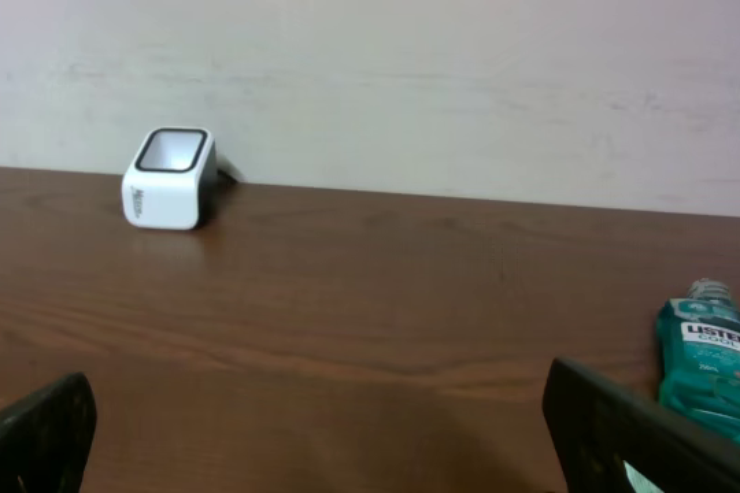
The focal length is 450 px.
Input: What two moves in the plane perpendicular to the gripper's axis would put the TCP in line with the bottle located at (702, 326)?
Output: Right 0.293 m, down 0.122 m.
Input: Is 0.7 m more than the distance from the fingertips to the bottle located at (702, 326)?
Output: Yes.
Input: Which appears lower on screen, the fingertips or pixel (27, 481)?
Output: Pixel (27, 481).
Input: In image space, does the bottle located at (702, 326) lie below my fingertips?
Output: No.
